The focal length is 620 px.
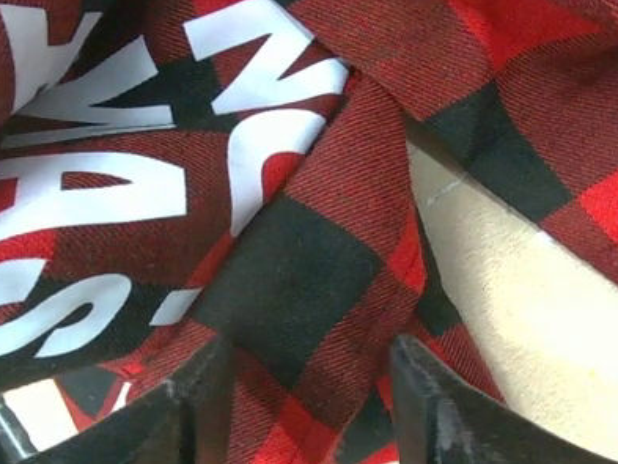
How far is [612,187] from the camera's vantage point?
0.141 meters

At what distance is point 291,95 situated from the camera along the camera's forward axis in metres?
0.138

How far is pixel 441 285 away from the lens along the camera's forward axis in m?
0.165

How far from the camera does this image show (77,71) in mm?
124

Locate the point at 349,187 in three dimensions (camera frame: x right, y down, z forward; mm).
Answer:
(9, -9, 133)

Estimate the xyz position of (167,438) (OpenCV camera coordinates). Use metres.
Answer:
(-0.020, 0.029, 0.086)

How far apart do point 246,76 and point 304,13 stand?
2.0 centimetres

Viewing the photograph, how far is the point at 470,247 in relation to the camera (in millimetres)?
170

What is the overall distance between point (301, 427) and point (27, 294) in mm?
63

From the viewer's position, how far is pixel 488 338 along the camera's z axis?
0.167 metres

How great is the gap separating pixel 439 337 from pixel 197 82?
0.084m

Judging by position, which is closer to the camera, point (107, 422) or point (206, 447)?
point (107, 422)

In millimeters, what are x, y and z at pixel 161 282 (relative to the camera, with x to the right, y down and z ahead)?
(-29, 10, 120)

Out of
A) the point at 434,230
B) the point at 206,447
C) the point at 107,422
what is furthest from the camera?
the point at 434,230

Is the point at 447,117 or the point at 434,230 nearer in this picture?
the point at 447,117

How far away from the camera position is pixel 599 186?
0.142m

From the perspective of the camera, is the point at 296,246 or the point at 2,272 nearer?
the point at 2,272

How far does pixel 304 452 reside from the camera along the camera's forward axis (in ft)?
0.431

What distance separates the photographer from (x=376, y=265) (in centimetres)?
13.3

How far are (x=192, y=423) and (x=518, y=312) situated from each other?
9.7cm

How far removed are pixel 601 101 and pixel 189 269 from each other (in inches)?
3.86

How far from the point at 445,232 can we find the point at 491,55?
50 millimetres

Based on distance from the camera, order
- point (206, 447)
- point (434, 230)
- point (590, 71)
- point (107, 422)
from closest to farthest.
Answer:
point (107, 422), point (206, 447), point (590, 71), point (434, 230)
